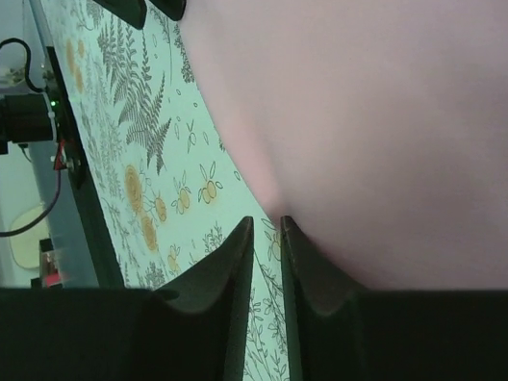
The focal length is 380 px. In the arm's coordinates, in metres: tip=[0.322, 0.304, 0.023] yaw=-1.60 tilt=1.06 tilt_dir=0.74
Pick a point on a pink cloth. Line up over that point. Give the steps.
Pink cloth: pixel (389, 84)
Where the gripper would land: (284, 219)
Offset right in the picture ≈ 0.048 m
Offset up in the picture ≈ 0.051 m
Picture right, in the arm's axes = (cos(yaw), sin(yaw)) = (cos(-1.60), sin(-1.60)) = (-0.029, -1.000)
Picture up, in the arm's axes = (-sin(yaw), cos(yaw)) = (1.000, -0.029)
Move = offset right × picture right + offset up × picture up = 0.048 × (-0.029, -1.000) + 0.051 × (1.000, -0.029) = (0.050, -0.049) m
Goal = tip + move = (0.322, 0.304) + (0.050, -0.049) = (0.372, 0.255) m
Distance to move = √(0.050² + (-0.049)²) = 0.070 m
Lined up to begin with (within 0.02 m)? 0.070 ≥ 0.02, so no
